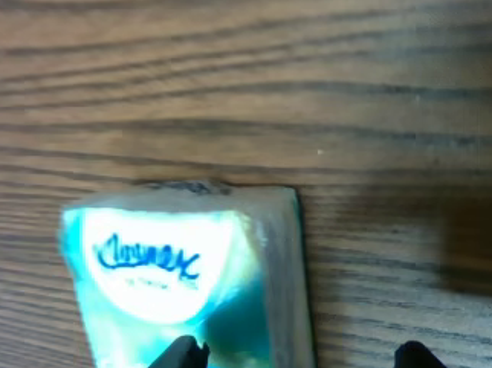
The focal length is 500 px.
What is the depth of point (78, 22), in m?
0.130
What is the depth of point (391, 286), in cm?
11.5
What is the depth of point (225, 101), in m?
0.120
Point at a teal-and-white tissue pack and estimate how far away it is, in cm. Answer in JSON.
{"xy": [184, 254], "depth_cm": 10.2}
